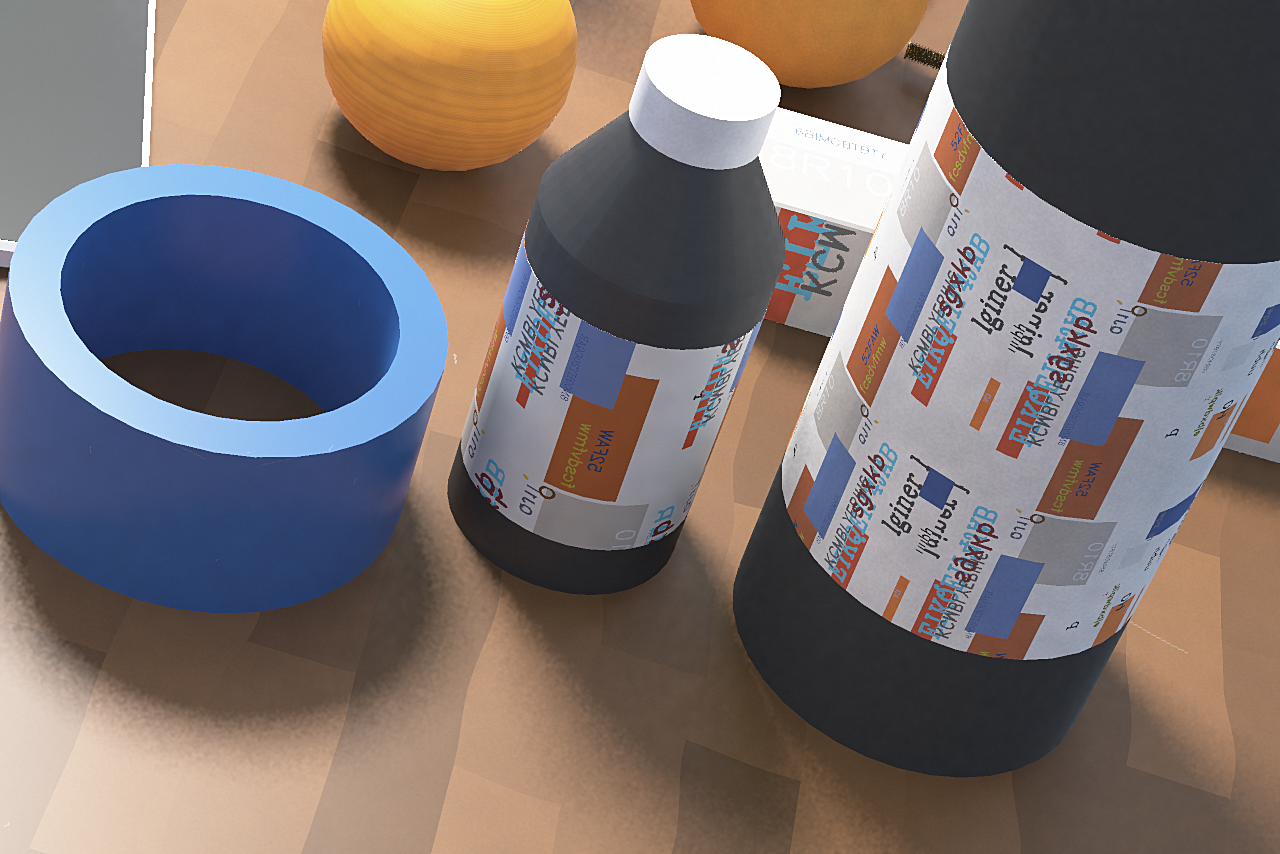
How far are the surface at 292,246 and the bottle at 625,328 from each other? I'd say 0.098 m.
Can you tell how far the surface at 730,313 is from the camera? I'd estimate 0.655 m.
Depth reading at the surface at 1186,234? Close to 0.589 m.
